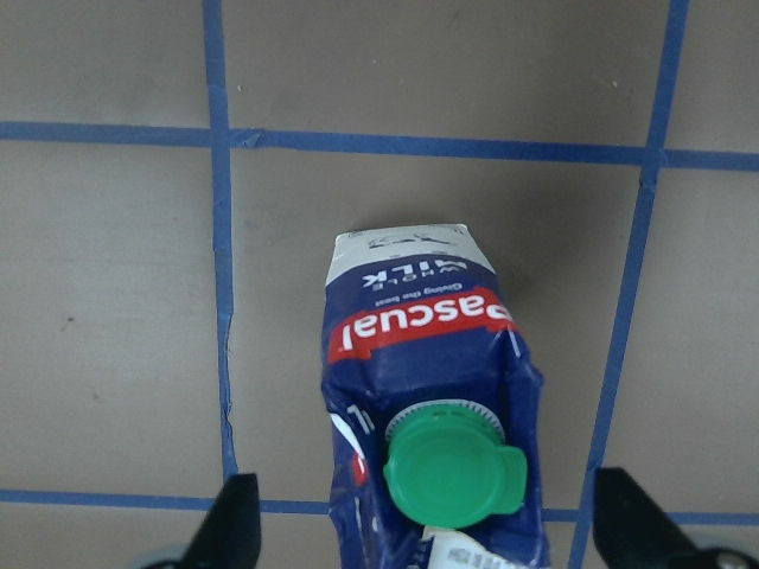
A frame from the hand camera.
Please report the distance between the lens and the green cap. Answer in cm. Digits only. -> 13.8
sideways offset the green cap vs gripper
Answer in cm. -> right by 0.6
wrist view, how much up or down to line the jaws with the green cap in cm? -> up by 1.3
